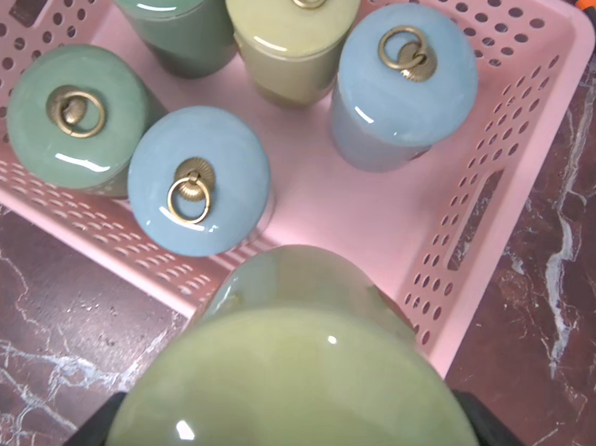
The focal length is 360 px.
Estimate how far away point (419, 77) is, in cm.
19.4
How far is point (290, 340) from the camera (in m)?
0.07
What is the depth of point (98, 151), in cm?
20.0
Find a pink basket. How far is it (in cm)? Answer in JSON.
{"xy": [420, 222], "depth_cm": 28.2}
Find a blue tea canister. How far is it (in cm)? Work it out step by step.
Location: (406, 87)
Endpoints: (338, 76), (472, 105)
Span in the image = √((472 − 338)² + (105 − 76)²) = 137 px
Physical span ≈ 7.7 cm
Depth = focal length × physical span ÷ span in the image = 360 × 7.7 ÷ 137 = 20.2 cm
